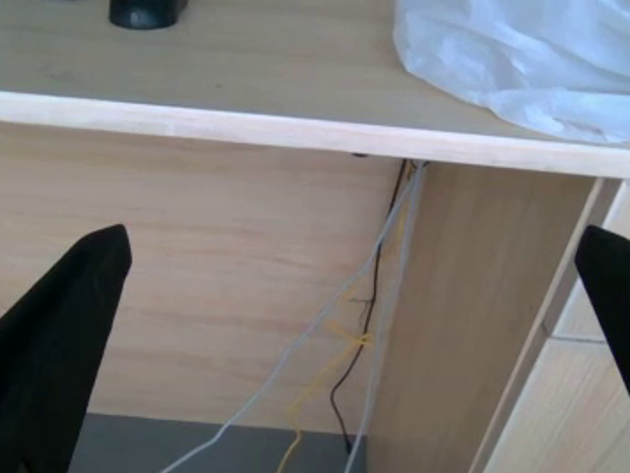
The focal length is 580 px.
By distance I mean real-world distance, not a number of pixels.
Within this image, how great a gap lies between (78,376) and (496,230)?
47.1 centimetres

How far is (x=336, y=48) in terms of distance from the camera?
16.82 inches

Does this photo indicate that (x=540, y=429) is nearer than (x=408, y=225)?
Yes

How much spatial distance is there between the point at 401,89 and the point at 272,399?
87.8 cm

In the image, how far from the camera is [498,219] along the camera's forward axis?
51.8 centimetres

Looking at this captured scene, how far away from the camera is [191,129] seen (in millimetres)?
326

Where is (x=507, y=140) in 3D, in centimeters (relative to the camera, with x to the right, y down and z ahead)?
(10.8, -5.3, 32.3)

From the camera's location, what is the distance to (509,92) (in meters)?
0.331

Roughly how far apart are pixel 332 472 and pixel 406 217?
555mm

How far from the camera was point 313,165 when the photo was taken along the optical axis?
33.38 inches

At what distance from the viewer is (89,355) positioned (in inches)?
4.05

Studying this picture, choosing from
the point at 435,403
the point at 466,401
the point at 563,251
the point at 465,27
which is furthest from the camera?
the point at 435,403

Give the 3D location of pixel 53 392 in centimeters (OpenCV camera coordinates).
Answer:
(-4.0, 2.4, 8.5)

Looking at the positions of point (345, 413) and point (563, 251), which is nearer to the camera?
point (563, 251)

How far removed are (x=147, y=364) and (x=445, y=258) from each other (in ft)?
2.245

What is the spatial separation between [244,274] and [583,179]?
0.672 m

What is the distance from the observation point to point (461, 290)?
1.998ft

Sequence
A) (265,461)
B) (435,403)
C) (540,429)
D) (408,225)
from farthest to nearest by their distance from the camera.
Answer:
1. (265,461)
2. (408,225)
3. (435,403)
4. (540,429)

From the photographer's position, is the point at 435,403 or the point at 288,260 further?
the point at 288,260

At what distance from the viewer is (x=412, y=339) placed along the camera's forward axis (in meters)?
0.806

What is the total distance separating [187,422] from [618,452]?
2.929ft

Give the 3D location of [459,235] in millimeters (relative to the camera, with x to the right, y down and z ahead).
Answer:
(158, 0, 627)

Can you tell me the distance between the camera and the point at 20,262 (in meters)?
0.970
